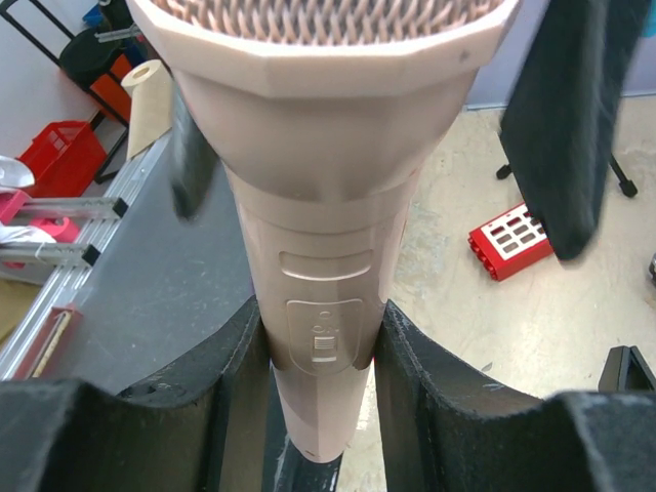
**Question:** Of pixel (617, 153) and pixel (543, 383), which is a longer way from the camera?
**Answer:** pixel (617, 153)

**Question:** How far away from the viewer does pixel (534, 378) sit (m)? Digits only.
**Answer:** 0.460

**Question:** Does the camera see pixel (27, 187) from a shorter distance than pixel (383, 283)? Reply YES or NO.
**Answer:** NO

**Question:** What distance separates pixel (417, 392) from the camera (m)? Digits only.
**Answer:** 0.078

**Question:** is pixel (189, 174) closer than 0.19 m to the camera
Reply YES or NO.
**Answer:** YES

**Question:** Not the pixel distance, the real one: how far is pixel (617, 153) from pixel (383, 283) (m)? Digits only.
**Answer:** 0.639

